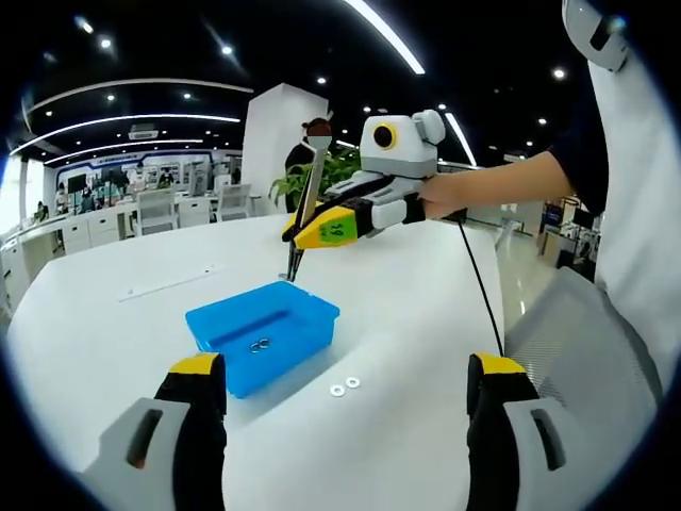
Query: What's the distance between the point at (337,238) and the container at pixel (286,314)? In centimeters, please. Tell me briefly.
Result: I'd say 21.5 cm.
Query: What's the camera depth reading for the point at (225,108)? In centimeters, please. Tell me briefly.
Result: It's 351.3 cm away.
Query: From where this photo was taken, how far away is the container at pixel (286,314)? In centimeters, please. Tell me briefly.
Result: The camera is 34.0 cm from the container at pixel (286,314).
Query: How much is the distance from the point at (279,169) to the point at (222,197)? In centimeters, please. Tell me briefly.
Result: Just about 97.9 cm.
